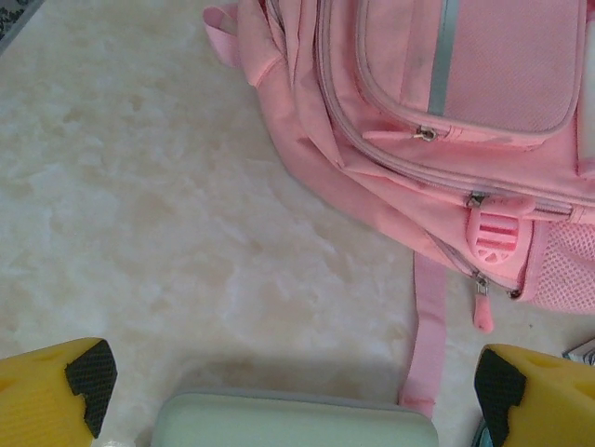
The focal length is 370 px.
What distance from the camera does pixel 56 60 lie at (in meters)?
0.28

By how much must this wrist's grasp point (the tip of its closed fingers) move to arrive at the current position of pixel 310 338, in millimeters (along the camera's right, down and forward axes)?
(13, 46, 169)

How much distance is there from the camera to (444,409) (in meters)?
0.26

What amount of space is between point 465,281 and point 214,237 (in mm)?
197

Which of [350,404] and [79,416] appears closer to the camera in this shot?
[79,416]

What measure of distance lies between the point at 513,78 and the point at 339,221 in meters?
0.14

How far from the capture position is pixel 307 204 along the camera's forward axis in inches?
11.16

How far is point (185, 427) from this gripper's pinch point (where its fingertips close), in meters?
0.15

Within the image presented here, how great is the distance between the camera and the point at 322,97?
231 millimetres

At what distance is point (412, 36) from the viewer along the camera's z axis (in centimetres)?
22.2

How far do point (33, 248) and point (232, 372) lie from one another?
0.17 metres

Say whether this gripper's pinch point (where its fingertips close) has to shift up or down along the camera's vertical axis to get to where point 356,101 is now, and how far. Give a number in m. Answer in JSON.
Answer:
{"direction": "up", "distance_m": 0.111}

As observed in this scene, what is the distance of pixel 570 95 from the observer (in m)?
0.22

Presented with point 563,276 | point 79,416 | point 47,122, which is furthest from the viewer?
point 47,122

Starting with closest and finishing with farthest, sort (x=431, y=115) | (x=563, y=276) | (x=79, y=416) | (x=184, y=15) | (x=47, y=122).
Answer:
1. (x=79, y=416)
2. (x=431, y=115)
3. (x=563, y=276)
4. (x=47, y=122)
5. (x=184, y=15)

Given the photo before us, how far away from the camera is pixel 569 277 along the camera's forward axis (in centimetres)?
24.0

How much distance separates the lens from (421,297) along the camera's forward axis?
0.28 m

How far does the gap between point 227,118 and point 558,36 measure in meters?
0.23

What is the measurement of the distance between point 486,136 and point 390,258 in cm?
11.0

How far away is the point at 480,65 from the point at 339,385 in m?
0.23

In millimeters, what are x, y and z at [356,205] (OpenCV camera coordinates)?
(47, -15, 264)

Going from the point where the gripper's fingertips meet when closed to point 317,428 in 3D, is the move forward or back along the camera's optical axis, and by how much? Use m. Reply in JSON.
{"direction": "forward", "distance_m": 0.115}

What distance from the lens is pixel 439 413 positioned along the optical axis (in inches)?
10.31

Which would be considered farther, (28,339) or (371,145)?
(28,339)

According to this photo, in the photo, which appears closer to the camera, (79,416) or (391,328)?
(79,416)

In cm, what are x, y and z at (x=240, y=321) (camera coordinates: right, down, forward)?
(-3.6, 6.7, 26.0)

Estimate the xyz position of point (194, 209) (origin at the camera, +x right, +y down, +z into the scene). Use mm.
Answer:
(-72, -12, 272)
